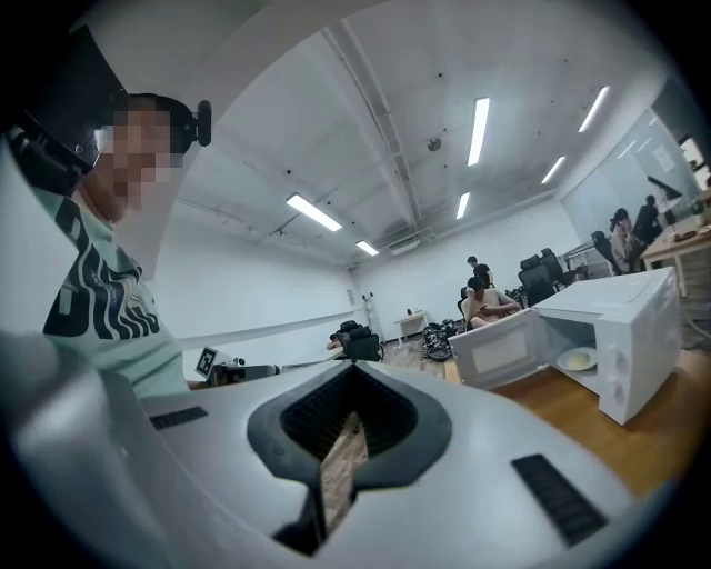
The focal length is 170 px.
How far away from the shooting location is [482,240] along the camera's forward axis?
4.20 meters

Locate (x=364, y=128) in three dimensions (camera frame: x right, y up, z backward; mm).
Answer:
(107, 2055, -1794)

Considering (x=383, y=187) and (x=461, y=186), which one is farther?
(x=461, y=186)

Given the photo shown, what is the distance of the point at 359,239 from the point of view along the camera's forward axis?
4.85 meters

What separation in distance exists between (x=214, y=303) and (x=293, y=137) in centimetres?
249.9

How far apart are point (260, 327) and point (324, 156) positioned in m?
2.86

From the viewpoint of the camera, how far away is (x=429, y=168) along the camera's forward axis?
3.00m

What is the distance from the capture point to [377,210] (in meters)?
3.81

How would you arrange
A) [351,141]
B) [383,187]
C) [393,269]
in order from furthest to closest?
[393,269] > [383,187] > [351,141]

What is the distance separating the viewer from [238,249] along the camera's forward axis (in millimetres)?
2601

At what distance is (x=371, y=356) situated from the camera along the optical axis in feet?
7.69

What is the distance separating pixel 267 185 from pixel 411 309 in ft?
16.40

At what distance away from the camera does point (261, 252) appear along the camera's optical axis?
10.097ft

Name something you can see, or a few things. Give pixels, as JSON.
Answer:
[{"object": "plate", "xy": [577, 359]}, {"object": "microwave", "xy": [638, 322]}]

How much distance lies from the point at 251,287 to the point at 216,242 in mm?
961

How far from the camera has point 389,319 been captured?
222.54 inches

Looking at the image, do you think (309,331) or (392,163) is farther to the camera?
(309,331)

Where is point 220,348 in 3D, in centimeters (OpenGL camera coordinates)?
(-188.1, -92.8, -184.9)
